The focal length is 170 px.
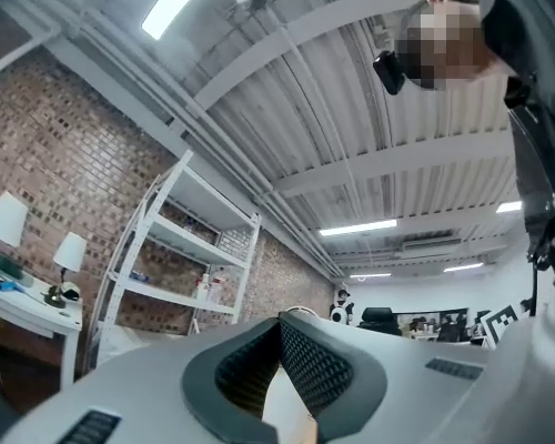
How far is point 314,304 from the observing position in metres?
4.177

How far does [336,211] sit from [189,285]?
268.9 cm

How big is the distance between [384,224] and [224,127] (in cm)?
247.9

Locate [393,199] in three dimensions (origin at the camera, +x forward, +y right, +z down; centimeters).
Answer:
(245.7, 191.7, -40.1)

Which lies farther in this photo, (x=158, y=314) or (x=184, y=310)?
(x=184, y=310)

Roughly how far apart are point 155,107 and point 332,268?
201.89 inches

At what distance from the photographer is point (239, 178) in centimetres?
213.8

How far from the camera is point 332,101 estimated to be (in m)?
1.492

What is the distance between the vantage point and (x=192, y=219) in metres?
1.741

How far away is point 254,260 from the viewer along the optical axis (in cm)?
250.9

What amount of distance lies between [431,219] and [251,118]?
3.385m

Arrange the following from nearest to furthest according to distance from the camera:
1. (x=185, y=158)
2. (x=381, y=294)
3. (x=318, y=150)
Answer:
(x=185, y=158) → (x=318, y=150) → (x=381, y=294)

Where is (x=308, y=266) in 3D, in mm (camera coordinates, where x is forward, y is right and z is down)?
(4075, 770, 1129)

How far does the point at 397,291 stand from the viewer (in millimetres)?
4123

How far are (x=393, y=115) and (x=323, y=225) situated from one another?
251.0 cm

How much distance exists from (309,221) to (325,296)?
9.640 ft

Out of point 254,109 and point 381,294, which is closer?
point 254,109

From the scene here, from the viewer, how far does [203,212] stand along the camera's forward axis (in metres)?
1.645

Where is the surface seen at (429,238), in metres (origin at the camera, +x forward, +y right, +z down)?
(3.089, 3.506, 0.318)

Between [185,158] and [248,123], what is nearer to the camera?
[185,158]

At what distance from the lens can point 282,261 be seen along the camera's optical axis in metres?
3.154

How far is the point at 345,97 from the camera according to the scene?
1421mm

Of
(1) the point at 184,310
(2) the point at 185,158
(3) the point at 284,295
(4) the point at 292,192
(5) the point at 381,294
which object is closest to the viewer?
(2) the point at 185,158
